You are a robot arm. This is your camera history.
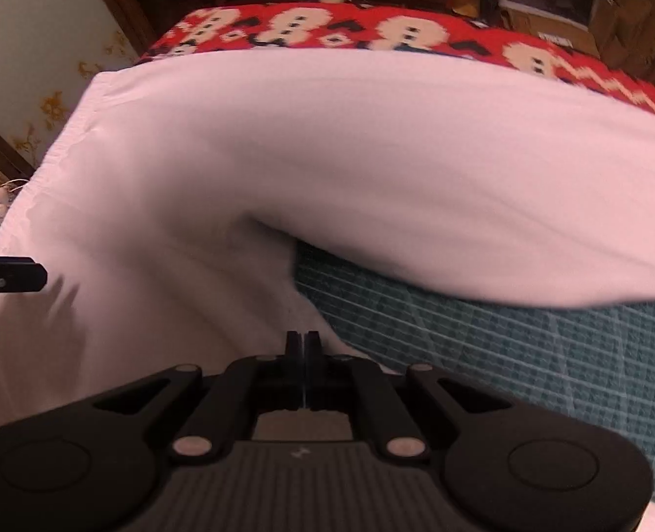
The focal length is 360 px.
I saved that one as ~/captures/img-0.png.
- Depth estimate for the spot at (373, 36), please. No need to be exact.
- 13 in
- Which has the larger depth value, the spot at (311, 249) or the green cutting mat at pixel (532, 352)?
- the spot at (311, 249)
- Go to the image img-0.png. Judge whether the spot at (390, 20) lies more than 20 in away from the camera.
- no
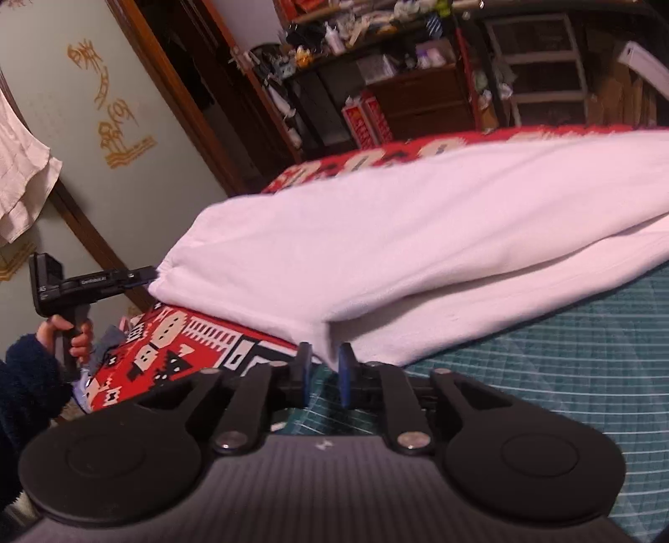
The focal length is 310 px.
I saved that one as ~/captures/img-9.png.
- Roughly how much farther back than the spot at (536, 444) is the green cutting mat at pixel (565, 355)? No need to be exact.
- 3 in
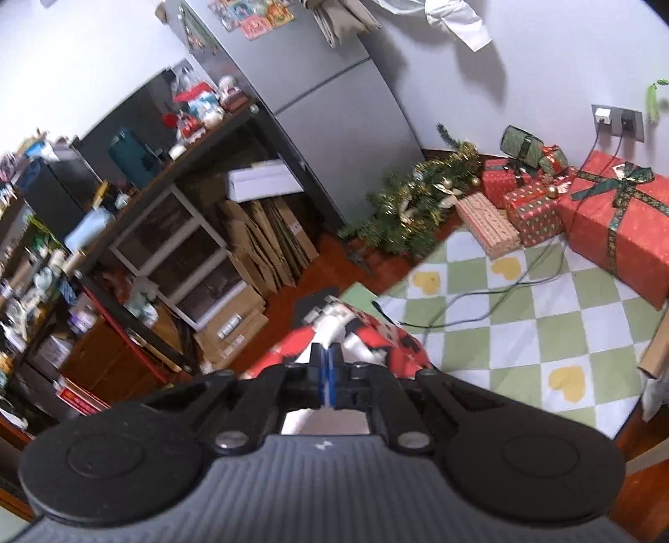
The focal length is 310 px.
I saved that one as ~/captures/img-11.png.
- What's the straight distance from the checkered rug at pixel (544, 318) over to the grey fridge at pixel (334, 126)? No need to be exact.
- 39 in
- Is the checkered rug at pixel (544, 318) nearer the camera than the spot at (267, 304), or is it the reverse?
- the checkered rug at pixel (544, 318)
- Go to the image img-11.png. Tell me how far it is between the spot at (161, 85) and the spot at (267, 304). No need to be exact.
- 48 in
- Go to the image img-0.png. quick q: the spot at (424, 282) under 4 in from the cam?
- no
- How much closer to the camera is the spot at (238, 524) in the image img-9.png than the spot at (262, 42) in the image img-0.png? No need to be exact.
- 12 in
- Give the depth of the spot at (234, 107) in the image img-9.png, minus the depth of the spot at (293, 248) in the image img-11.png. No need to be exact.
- 38 in
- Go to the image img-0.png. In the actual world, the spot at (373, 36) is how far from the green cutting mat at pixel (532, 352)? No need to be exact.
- 13 in
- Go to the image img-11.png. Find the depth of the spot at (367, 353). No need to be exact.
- 9 in
